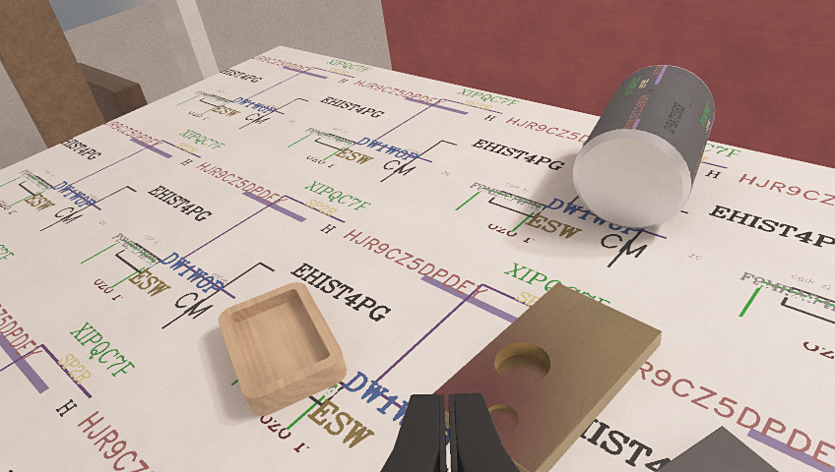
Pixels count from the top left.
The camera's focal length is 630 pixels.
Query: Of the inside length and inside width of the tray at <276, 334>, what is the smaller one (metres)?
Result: Around 0.044 m
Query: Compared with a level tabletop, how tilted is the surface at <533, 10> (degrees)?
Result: Around 90°
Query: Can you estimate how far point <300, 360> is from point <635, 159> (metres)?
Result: Around 0.236 m
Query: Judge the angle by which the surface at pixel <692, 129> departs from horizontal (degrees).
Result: Around 54°
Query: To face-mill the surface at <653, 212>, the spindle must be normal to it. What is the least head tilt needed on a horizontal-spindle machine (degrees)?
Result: Around 0°
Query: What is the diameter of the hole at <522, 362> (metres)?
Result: Around 0.029 m
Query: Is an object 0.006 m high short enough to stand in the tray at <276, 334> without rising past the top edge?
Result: Yes
